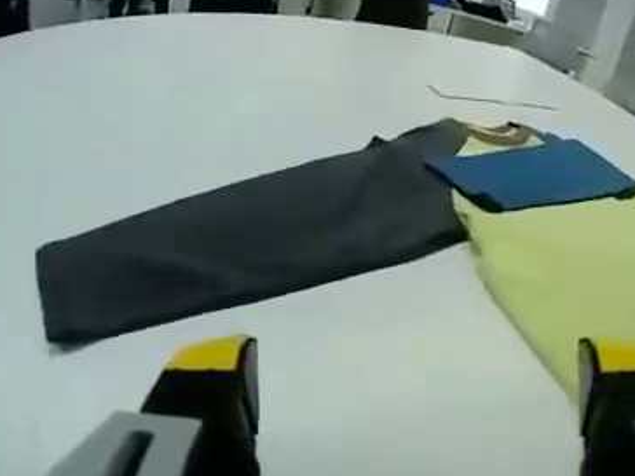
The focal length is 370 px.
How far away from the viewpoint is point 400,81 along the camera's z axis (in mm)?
552

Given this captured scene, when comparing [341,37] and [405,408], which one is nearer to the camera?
[405,408]

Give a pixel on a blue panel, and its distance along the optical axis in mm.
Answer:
(532, 173), 342 mm

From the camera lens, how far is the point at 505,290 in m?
0.22

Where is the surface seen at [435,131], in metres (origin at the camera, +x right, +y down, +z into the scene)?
(0.134, -0.123, 0.395)

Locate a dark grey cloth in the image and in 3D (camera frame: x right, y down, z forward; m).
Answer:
(241, 241), at (-0.051, 0.003, 0.244)

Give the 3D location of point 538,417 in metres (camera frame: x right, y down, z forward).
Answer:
(0.111, 0.104, 0.157)

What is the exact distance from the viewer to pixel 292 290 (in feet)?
0.72

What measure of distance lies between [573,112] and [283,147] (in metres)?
0.63

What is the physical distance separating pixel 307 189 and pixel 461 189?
13.4cm

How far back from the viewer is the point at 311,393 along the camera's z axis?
173 millimetres

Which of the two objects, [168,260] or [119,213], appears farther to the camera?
[119,213]

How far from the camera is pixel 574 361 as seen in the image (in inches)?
7.10

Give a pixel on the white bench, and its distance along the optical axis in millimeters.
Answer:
[103,128], 343 millimeters

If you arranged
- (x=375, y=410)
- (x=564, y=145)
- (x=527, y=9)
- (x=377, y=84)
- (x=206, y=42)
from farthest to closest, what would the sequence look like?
(x=527, y=9) → (x=206, y=42) → (x=377, y=84) → (x=564, y=145) → (x=375, y=410)

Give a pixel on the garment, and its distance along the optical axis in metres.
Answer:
(607, 276), 0.235 metres

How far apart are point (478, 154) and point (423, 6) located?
5.165 ft

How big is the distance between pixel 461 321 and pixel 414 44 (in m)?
0.82

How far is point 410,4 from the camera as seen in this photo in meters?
1.47

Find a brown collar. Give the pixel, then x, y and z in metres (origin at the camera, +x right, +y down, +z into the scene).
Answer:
(494, 136), at (0.215, -0.123, 0.401)

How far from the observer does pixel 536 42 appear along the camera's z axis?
230.2 centimetres

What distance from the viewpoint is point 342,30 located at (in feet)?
2.74
